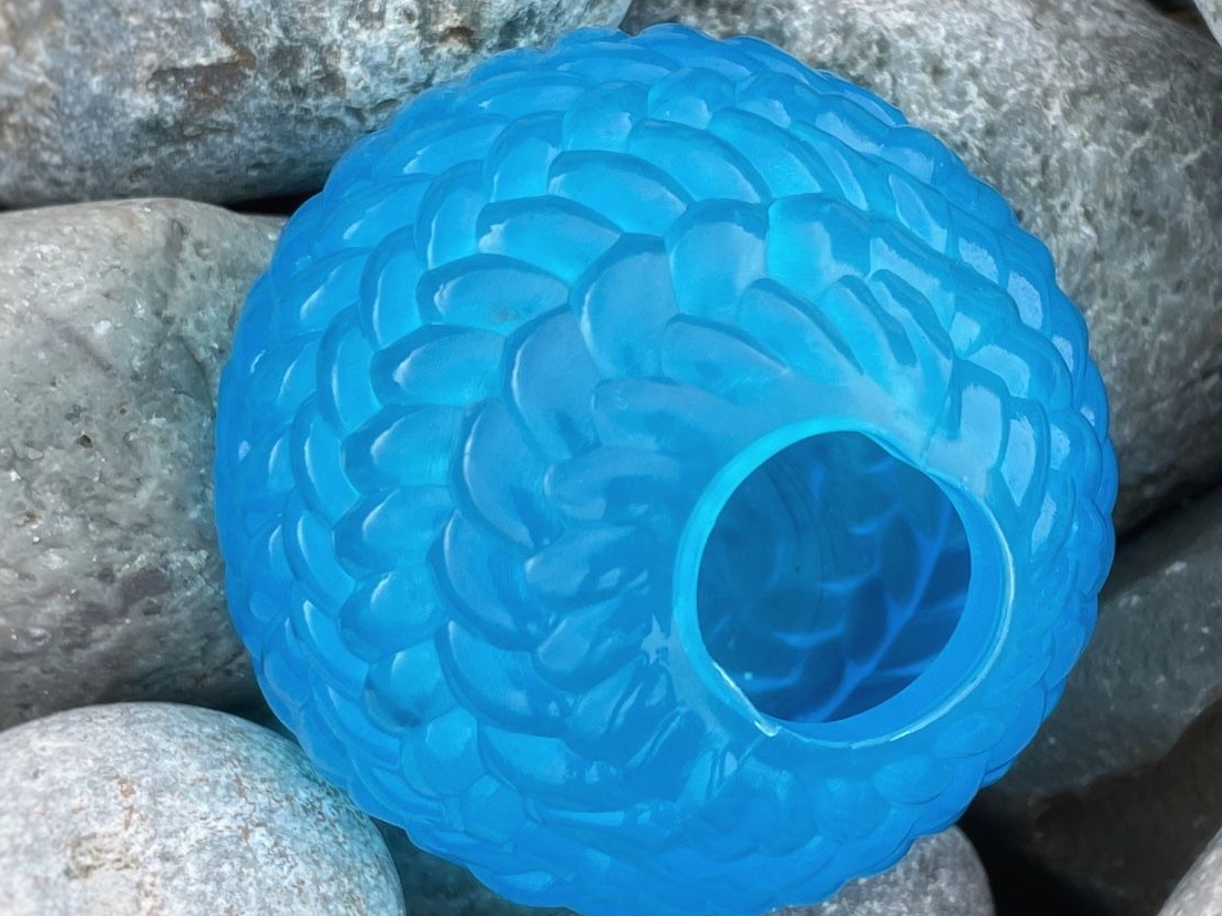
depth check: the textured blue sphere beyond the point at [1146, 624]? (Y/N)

N

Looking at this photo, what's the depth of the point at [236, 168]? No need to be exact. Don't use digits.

Thirty-two centimetres

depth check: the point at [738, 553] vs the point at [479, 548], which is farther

The point at [738, 553]

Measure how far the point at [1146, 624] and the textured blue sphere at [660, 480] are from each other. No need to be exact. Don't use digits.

Nine centimetres

